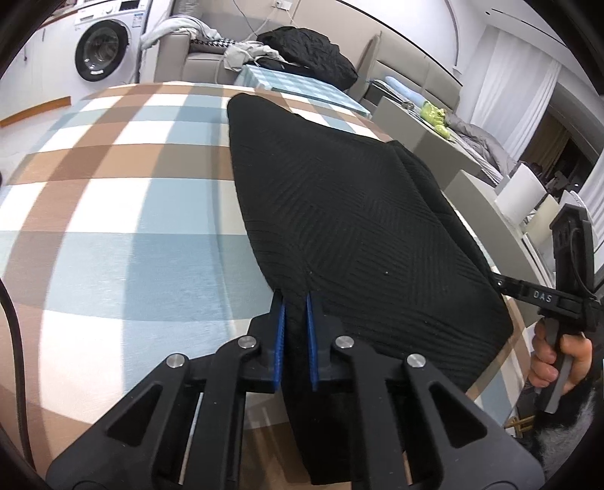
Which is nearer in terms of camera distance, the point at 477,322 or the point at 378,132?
the point at 477,322

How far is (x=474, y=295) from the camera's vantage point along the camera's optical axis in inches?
6.74

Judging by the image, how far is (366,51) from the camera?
2.428 meters

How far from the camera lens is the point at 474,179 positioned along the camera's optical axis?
0.449 meters

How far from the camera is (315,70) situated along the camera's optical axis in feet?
4.820

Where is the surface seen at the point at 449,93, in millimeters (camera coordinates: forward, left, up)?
(2842, -2774, 2588)

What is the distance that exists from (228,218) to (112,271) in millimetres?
106

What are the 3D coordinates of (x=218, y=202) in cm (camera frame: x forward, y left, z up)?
(20.3, 6.7, 3.3)

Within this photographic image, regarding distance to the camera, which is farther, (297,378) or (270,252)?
(270,252)

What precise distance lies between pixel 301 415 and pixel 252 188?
15.0 centimetres

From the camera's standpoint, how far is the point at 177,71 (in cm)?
117.9

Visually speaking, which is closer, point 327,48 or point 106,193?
point 106,193

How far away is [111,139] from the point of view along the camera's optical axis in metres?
0.210

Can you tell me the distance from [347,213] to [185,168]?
0.168m

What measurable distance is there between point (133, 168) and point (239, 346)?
0.726 feet

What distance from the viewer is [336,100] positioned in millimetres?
1109

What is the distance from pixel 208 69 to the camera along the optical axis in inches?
49.25

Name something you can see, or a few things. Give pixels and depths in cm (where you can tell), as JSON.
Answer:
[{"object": "black knit garment", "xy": [340, 211], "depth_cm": 18.3}, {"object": "washing machine", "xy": [100, 49]}, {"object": "checked table", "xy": [113, 211], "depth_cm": 15.7}]
